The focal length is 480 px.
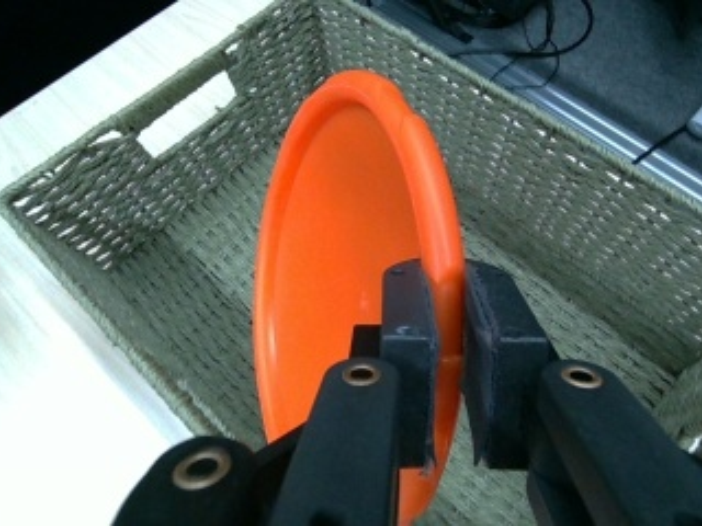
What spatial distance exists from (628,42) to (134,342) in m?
1.761

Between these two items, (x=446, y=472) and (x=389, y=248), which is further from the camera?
(x=446, y=472)

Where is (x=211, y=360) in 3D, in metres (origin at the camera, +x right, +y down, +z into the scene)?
(-0.101, 0.072, 0.360)

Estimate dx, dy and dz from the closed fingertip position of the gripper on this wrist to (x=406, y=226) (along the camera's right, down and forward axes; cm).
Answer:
(0.1, -1.9, 5.6)

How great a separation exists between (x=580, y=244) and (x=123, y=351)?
0.298 metres

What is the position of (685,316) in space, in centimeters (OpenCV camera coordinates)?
(22.7, 3.7, 30.3)

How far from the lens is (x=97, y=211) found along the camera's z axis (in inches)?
13.83

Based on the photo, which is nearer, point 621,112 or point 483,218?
point 483,218

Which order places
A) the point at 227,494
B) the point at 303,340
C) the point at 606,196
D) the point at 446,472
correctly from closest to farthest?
the point at 227,494, the point at 303,340, the point at 606,196, the point at 446,472

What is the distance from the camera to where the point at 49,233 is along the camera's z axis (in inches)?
12.82

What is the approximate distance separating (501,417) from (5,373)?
42.4cm

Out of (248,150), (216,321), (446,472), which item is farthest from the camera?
(248,150)

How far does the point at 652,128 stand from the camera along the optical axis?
133.1cm

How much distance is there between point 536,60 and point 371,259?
1.580m

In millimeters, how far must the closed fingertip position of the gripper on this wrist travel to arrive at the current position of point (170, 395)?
171

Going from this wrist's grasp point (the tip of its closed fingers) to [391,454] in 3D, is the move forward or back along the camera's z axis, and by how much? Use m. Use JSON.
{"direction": "back", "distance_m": 0.056}

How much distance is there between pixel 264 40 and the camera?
36.0 centimetres

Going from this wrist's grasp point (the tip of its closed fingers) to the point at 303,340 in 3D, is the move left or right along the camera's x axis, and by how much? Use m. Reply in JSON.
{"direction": "left", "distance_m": 0.041}

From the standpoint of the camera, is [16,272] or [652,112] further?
[652,112]

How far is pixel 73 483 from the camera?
0.342 meters

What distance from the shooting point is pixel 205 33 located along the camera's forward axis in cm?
51.6

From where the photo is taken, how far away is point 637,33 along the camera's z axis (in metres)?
1.486

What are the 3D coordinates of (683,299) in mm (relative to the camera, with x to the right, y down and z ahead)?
(218, 24, 293)

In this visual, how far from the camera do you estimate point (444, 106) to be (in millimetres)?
341

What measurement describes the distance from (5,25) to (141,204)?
439 millimetres

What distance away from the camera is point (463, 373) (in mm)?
89

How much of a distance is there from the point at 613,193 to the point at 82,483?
398 mm
